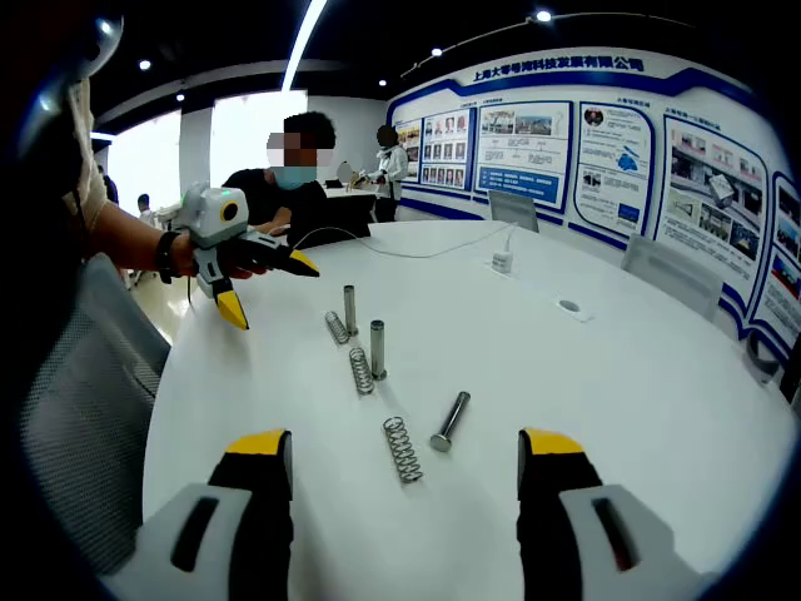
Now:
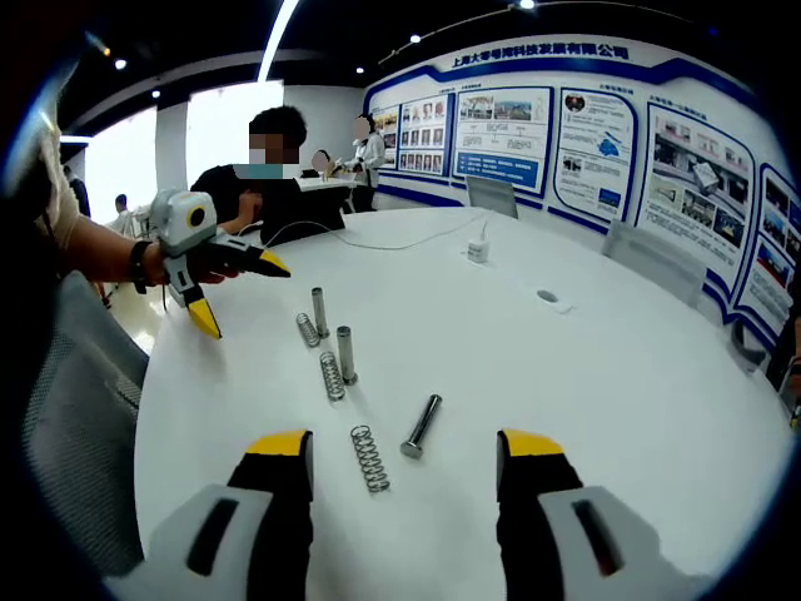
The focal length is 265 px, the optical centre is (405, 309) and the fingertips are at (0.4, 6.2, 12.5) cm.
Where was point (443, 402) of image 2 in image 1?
[471, 399]
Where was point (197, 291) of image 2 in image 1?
[226, 282]
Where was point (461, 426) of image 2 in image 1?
[487, 423]
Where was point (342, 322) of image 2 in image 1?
[375, 317]
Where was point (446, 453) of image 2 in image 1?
[473, 448]
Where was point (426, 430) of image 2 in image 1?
[455, 424]
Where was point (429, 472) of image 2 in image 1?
[456, 466]
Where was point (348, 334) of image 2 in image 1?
[382, 329]
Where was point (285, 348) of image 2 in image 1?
[313, 344]
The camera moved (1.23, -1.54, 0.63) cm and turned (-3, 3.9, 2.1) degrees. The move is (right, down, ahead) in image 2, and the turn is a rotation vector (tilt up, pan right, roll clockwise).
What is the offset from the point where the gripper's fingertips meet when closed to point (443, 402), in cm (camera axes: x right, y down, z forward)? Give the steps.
Same point in image 1: (471, 399)
Lens distortion: small
Without the rotation = (471, 399) rotated by (3, -3.9, -2.1) degrees = (454, 381)
Parallax in y = 381 - 402 = -21 px
Pixels from centre = 381 - 309 = 72 px
Depth = (focal length * move down - pixels from centre * move ahead) / parallax = (265 * (-1.54) - 72 * 0.63) / (-21) = (-408.1 - 45.36) / (-21) = -453.46 / (-21) = 21.6 cm
Right of the camera ≈ 3.3 cm
Down from the camera ≈ 8.0 cm
From the fingertips = (right, down, depth) - fingertips = (3.3, 8.0, 21.6) - (0.4, 6.2, 12.5) = (2.9, 1.8, 9.1) cm
Between the fingers? no
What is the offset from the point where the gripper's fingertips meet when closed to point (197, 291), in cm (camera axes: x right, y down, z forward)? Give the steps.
Same point in image 1: (226, 282)
Lens distortion: noticeable, but triangulation still works here
Without the rotation = (226, 282) rotated by (3, -3.9, -2.1) degrees = (196, 273)
Parallax in y = 273 - 291 = -18 px
Pixels from centre = 273 - 309 = -36 px
Depth = (focal length * move down - pixels from centre * move ahead) / parallax = (265 * (-1.54) - (-36) * 0.63) / (-18) = (-408.1 - (-22.68)) / (-18) = -385.42 / (-18) = 21.4 cm
Right of the camera ≈ -21.8 cm
Down from the camera ≈ -1.9 cm
From the fingertips = (right, down, depth) - fingertips = (-21.8, -1.9, 21.4) - (0.4, 6.2, 12.5) = (-22.2, -8.1, 8.9) cm
Between the fingers? no
